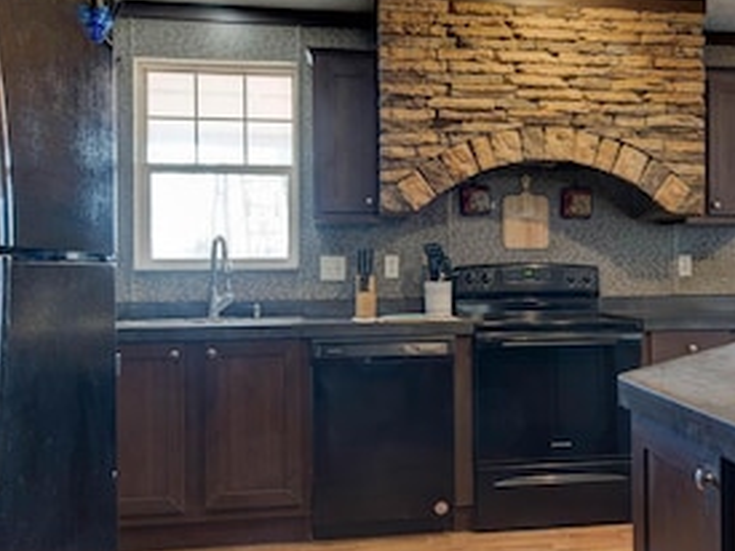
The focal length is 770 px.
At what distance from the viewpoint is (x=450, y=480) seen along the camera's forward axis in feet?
11.4

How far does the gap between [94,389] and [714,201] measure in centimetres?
347

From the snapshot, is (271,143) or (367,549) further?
(271,143)

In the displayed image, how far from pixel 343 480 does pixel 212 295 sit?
1.20 m

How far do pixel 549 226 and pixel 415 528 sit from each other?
1751 mm

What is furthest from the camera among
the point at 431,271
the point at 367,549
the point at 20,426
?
the point at 431,271

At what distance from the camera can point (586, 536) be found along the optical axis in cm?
328

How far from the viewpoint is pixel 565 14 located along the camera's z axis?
369 cm

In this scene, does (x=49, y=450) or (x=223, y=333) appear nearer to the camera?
(x=49, y=450)

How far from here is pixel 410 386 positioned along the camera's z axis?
11.3 feet

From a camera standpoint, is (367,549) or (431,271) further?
(431,271)

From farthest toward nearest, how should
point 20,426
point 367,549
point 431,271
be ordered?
point 431,271 > point 367,549 > point 20,426

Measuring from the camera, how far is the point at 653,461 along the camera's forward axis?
4.76ft

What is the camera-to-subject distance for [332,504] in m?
3.48

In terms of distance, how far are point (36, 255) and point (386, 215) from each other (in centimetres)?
269

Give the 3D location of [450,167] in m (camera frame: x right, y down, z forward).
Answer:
(0.42, -0.53, 3.71)

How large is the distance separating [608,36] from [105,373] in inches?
121

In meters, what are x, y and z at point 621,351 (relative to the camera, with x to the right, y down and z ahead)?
(1.19, 0.36, 3.42)

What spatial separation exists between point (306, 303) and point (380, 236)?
0.53 m

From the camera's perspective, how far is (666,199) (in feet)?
12.2

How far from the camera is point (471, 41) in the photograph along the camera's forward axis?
3.68 metres

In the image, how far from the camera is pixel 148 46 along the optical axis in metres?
4.22

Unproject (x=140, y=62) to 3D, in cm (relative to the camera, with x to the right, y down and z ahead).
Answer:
(-112, -109, 422)
